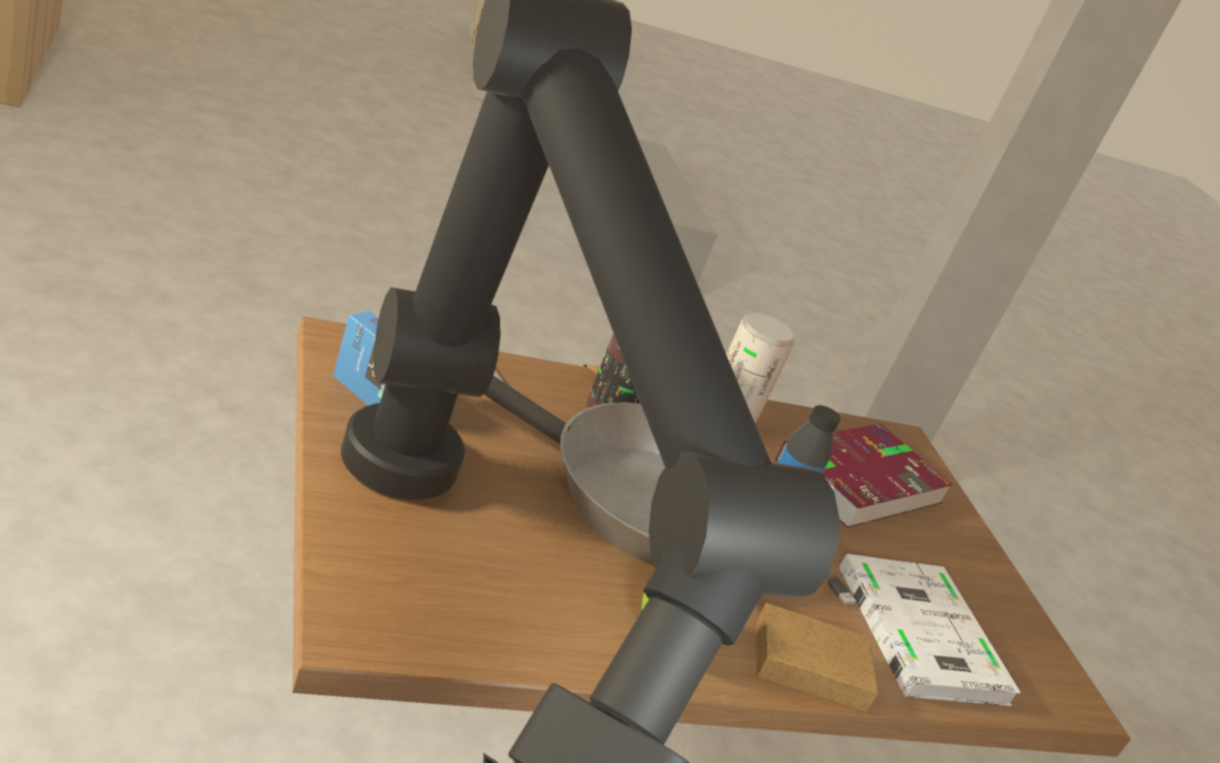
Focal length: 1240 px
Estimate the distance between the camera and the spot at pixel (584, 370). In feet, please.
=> 4.8 feet
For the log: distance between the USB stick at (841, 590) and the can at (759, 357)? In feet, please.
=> 1.0 feet
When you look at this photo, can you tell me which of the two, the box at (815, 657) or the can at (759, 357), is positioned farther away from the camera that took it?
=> the can
